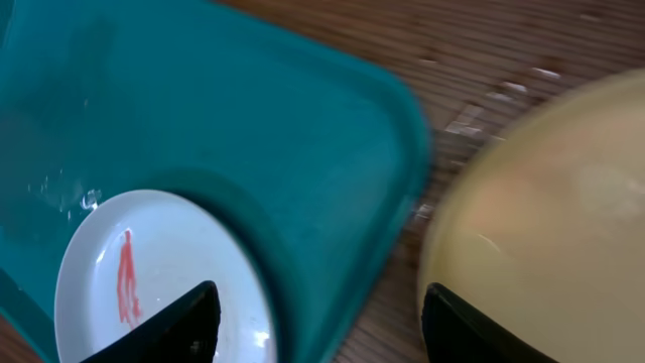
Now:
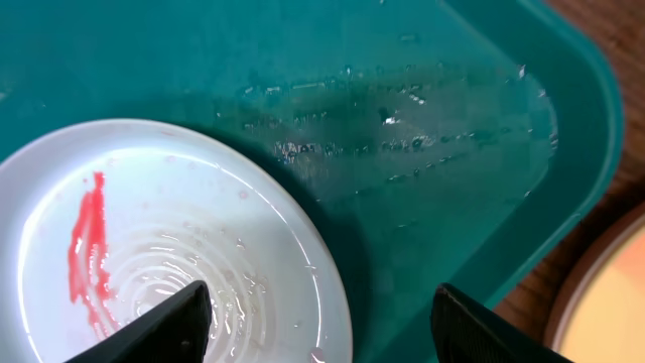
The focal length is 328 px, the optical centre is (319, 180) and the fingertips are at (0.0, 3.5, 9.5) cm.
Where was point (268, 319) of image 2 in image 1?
[233, 319]
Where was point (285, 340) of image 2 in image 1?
[246, 334]
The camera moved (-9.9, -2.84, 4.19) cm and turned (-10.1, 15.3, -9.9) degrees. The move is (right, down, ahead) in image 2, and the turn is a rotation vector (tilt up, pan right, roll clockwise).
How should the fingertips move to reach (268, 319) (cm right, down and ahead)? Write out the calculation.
Same point in image 1: (233, 319)
Lens distortion: small
Without the rotation = (233, 319) rotated by (10.1, -15.3, 9.9) degrees = (118, 242)
Disparity in x = 118 − 268 = -150 px
Pixels from centre = 118 − 319 = -201 px
Depth = (focal length × move right − pixels from centre × move ahead) ÷ disparity = (328 × (-9.9) − (-201) × 4.19) ÷ (-150) = (-3247.2 − (-842.19)) ÷ (-150) = -2405.01 ÷ (-150) = 16.0 cm
Right of the camera = (x − centre x) × depth ÷ focal length = (268 − 319) × 16.0 ÷ 328 = -2.5 cm
Down from the camera = (y − centre y) × depth ÷ focal length = (319 − 180) × 16.0 ÷ 328 = 6.8 cm
From the fingertips = (right, down, depth) − fingertips = (-2.5, 6.8, 16.0) − (0.0, 3.5, 9.5) = (-2.5, 3.3, 6.5) cm
Would the fingertips close on that exact spot? no
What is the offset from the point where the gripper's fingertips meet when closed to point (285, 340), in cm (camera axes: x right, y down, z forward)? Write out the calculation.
Same point in image 1: (246, 334)
Lens distortion: small
Without the rotation = (246, 334) rotated by (10.1, -15.3, 9.9) degrees = (131, 258)
Disparity in x = 131 − 285 = -154 px
Pixels from centre = 131 − 319 = -188 px
Depth = (focal length × move right − pixels from centre × move ahead) ÷ disparity = (328 × (-9.9) − (-188) × 4.19) ÷ (-154) = (-3247.2 − (-787.72)) ÷ (-154) = -2459.48 ÷ (-154) = 16.0 cm
Right of the camera = (x − centre x) × depth ÷ focal length = (285 − 319) × 16.0 ÷ 328 = -1.7 cm
Down from the camera = (y − centre y) × depth ÷ focal length = (340 − 180) × 16.0 ÷ 328 = 7.8 cm
From the fingertips = (right, down, depth) − fingertips = (-1.7, 7.8, 16.0) − (0.0, 3.5, 9.5) = (-1.7, 4.3, 6.5) cm
Would the fingertips close on that exact spot? no
